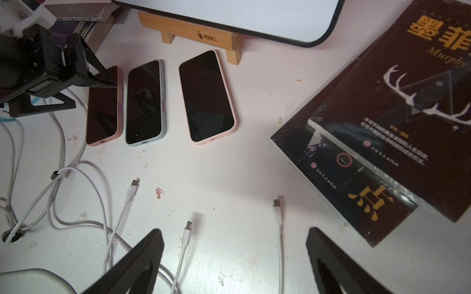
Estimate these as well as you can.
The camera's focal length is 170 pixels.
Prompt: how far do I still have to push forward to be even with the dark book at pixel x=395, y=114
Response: about 105 mm

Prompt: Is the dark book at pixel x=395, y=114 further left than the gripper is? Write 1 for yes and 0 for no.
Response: 0

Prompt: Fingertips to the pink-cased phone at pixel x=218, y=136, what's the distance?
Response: about 157 mm

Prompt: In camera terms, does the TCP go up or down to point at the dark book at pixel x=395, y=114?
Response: up

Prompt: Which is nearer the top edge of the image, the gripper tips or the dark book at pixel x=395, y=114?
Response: the dark book at pixel x=395, y=114

